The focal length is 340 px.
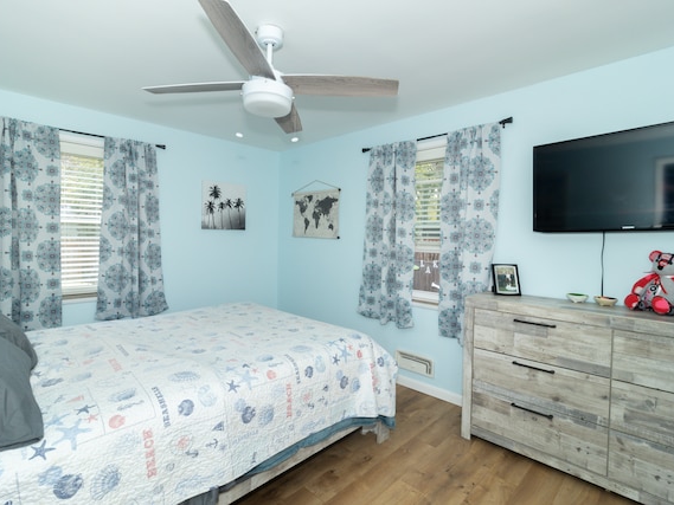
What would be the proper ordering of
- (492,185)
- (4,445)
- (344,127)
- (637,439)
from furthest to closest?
1. (344,127)
2. (492,185)
3. (637,439)
4. (4,445)

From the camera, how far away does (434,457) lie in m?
2.21

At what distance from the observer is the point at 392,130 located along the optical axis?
11.0 feet

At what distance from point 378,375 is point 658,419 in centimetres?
140

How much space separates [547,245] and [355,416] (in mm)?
1809

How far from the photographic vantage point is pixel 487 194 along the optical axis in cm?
271

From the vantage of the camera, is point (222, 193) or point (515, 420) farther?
point (222, 193)

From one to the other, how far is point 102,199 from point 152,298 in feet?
3.43

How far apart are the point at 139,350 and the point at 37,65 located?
81.2 inches

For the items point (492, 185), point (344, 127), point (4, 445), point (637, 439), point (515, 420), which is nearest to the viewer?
point (4, 445)

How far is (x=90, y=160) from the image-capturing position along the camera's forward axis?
10.1ft

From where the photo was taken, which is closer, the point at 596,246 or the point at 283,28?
the point at 283,28

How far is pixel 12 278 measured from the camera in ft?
8.65

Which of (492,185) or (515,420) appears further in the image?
(492,185)

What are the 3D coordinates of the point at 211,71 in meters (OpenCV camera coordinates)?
(-0.87, -1.24, 2.31)

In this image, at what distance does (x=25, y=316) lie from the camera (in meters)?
2.69

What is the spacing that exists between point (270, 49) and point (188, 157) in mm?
2226

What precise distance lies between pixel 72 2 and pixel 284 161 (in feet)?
9.39

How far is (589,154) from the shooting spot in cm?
218

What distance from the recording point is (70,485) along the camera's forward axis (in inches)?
43.1

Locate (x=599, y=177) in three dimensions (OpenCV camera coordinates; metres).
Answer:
(1.61, -0.46, 2.16)

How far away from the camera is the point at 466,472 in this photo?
207 cm

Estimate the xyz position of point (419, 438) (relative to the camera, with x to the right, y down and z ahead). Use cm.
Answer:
(58, 131, 242)
